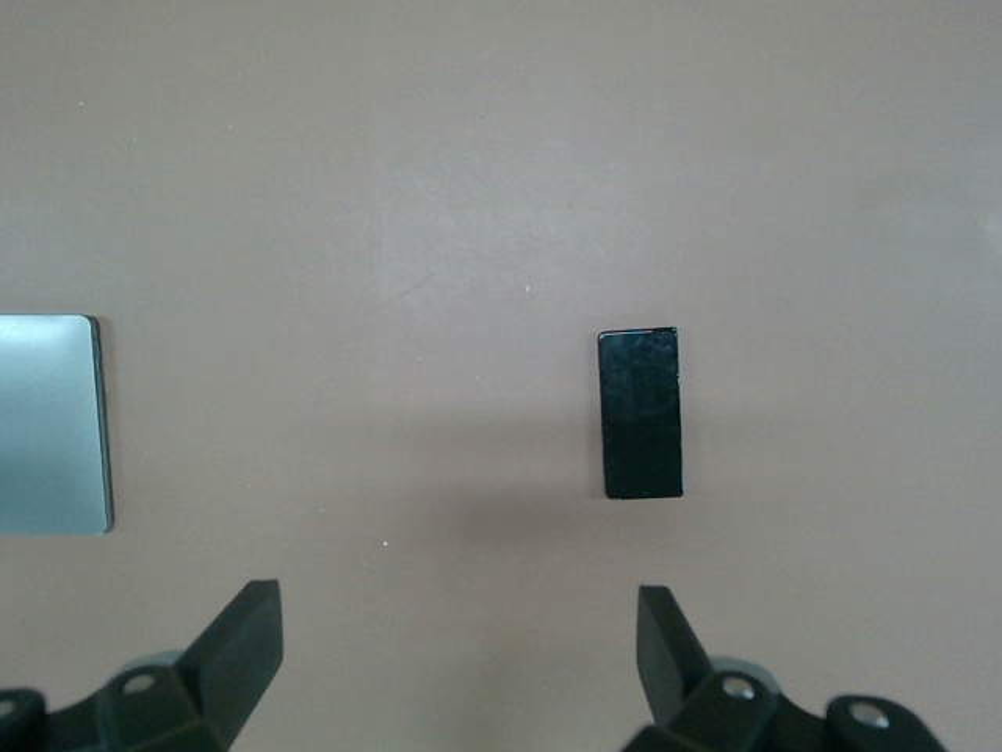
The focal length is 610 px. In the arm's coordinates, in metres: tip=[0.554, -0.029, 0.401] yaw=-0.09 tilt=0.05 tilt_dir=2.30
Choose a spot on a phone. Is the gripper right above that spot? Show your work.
Phone: pixel (637, 359)
Where the gripper would land: (506, 408)
Error right in the image ≈ 0.120 m
Error up in the image ≈ 0.045 m
Image right, in the arm's axes = (cos(yaw), sin(yaw)) = (cos(-0.09), sin(-0.09)) = (0.996, -0.090)
Image up, in the arm's axes = (-sin(yaw), cos(yaw)) = (0.090, 0.996)
Move = error right * image right + error up * image up = 0.120 * (0.996, -0.090) + 0.045 * (0.090, 0.996) = (0.124, 0.034) m
Target = tip + move = (0.554, -0.029) + (0.124, 0.034) = (0.678, 0.005) m
Length of the move = sqrt(0.124^2 + 0.034^2) = 0.129 m
Lined up (within 0.02 m)? 0.129 >= 0.02, so no
